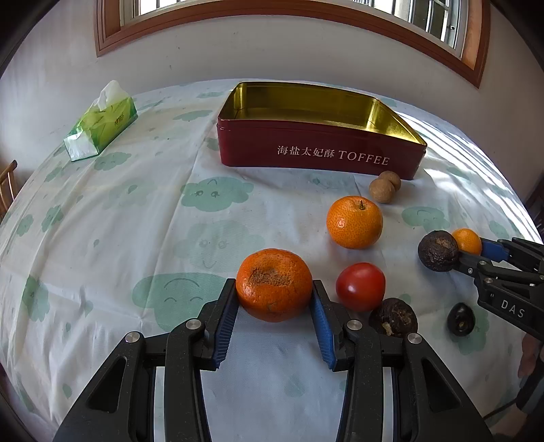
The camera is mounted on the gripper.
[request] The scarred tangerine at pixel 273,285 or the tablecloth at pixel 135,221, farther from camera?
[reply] From the camera's viewpoint, the farther of the scarred tangerine at pixel 273,285 and the tablecloth at pixel 135,221 is the tablecloth.
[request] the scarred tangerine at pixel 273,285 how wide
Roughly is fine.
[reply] To fit around the scarred tangerine at pixel 273,285, the fingers should spread 4 centimeters.
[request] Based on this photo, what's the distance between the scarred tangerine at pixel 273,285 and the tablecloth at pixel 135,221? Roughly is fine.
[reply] The scarred tangerine at pixel 273,285 and the tablecloth at pixel 135,221 are 14 centimeters apart.
